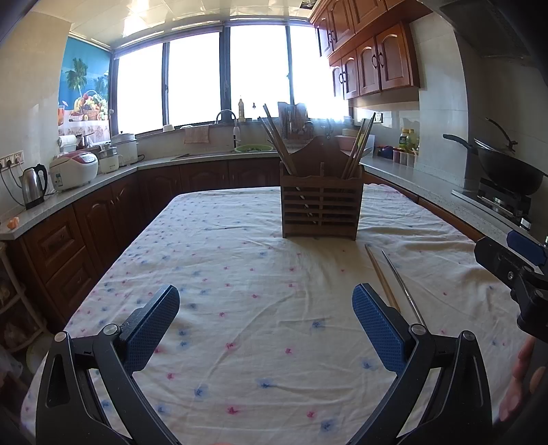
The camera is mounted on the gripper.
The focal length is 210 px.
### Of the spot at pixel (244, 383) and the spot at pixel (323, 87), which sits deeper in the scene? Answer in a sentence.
Depth comparison of the spot at pixel (244, 383) and the spot at pixel (323, 87): the farther is the spot at pixel (323, 87).

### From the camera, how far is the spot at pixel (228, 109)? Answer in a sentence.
The camera sees the spot at pixel (228, 109) at a depth of 1.86 meters.

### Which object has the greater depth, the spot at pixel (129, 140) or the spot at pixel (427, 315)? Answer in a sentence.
Seen from the camera, of the spot at pixel (129, 140) and the spot at pixel (427, 315) the further one is the spot at pixel (129, 140).

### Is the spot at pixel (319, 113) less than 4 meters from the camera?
yes

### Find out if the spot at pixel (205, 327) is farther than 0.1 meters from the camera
yes

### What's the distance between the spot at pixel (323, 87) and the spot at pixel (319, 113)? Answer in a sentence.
The estimated distance from the spot at pixel (319, 113) to the spot at pixel (323, 87) is 0.31 meters.

